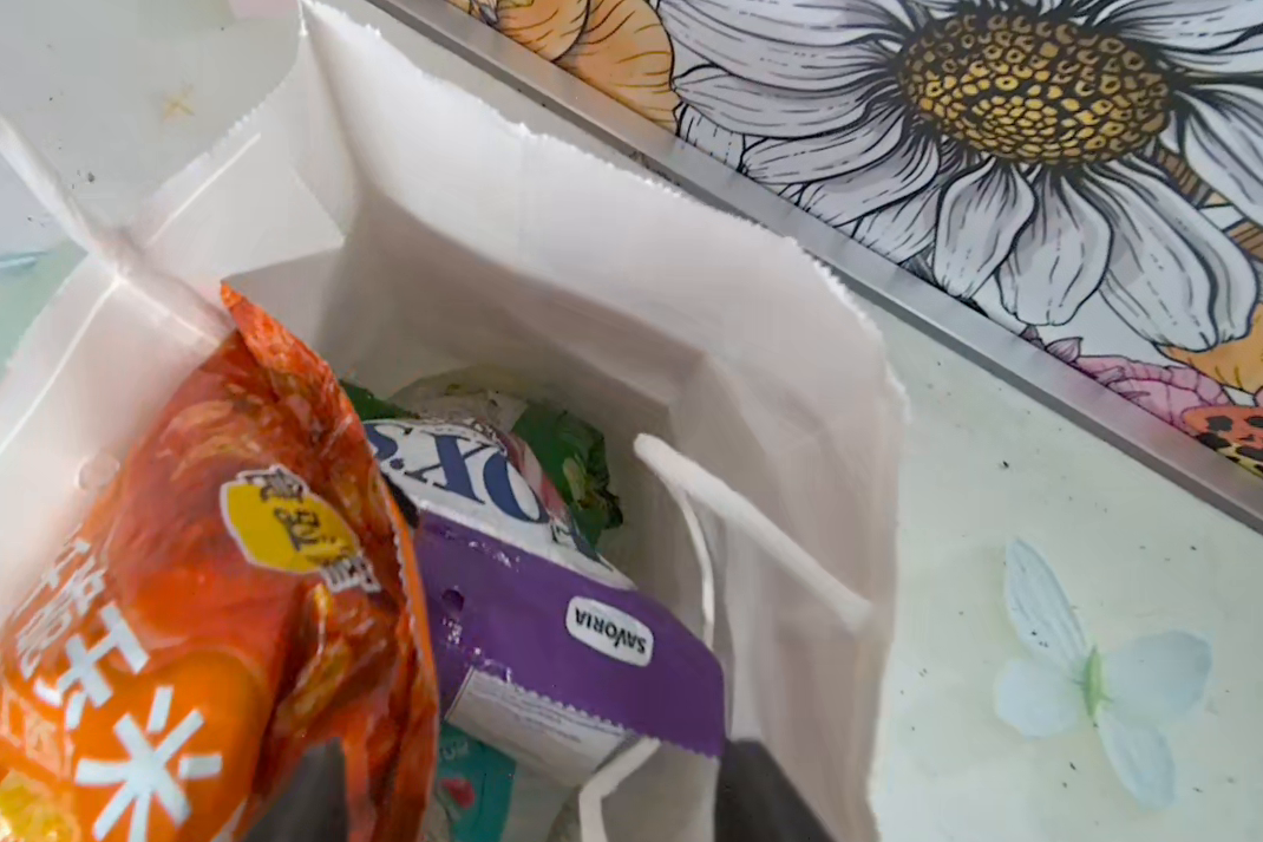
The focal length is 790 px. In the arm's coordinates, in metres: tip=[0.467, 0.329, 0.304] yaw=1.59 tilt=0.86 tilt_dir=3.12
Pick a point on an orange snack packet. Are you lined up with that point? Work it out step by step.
Orange snack packet: pixel (178, 663)
Spot straight below the gripper: (502, 738)
Error right in the picture: about -0.048 m
Error up in the picture: about 0.015 m
Picture right, in the arm's axes = (cos(yaw), sin(yaw)) = (cos(1.59), sin(1.59)) = (-0.019, 1.000)
Picture up, in the arm's axes = (-sin(yaw), cos(yaw)) = (-1.000, -0.019)
Move = error right * picture right + error up * picture up = -0.048 * (-0.019, 1.000) + 0.015 * (-1.000, -0.019) = (-0.014, -0.048) m
Target = tip + move = (0.467, 0.329) + (-0.014, -0.048) = (0.453, 0.281) m
Distance to move = sqrt((-0.014)^2 + (-0.048)^2) = 0.050 m
Lined up (within 0.02 m)? 0.050 >= 0.02, so no
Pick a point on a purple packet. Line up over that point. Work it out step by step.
Purple packet: pixel (560, 627)
Spot straight below the gripper: (502, 738)
Error right in the picture: about 0.013 m
Error up in the picture: about 0.023 m
Picture right, in the arm's axes = (cos(yaw), sin(yaw)) = (cos(1.59), sin(1.59)) = (-0.019, 1.000)
Picture up, in the arm's axes = (-sin(yaw), cos(yaw)) = (-1.000, -0.019)
Move = error right * picture right + error up * picture up = 0.013 * (-0.019, 1.000) + 0.023 * (-1.000, -0.019) = (-0.023, 0.013) m
Target = tip + move = (0.467, 0.329) + (-0.023, 0.013) = (0.444, 0.342) m
Distance to move = sqrt((-0.023)^2 + 0.013^2) = 0.026 m
Lined up before moving (within 0.02 m)? 0.026 >= 0.02, so no
